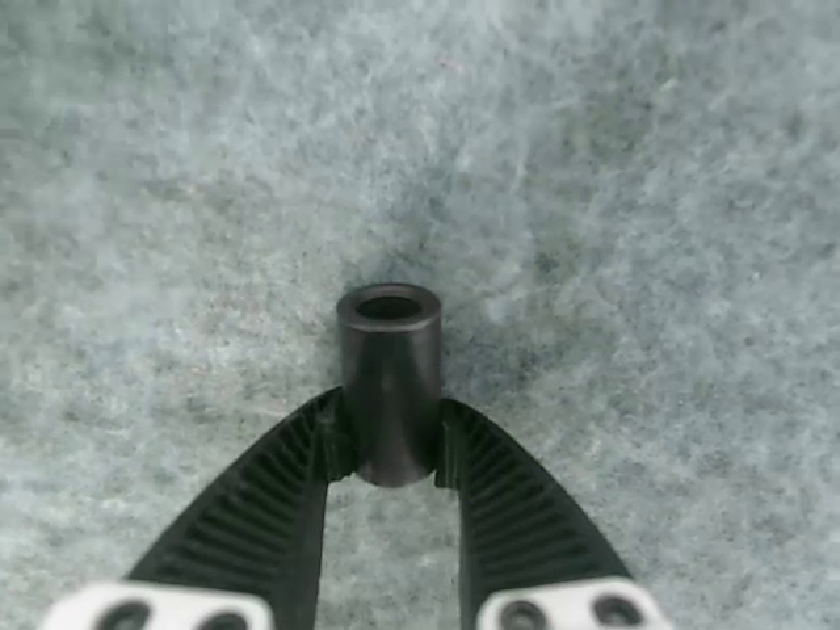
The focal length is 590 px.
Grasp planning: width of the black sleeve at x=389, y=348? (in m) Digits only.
0.019

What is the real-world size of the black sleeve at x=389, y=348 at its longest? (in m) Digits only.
0.039

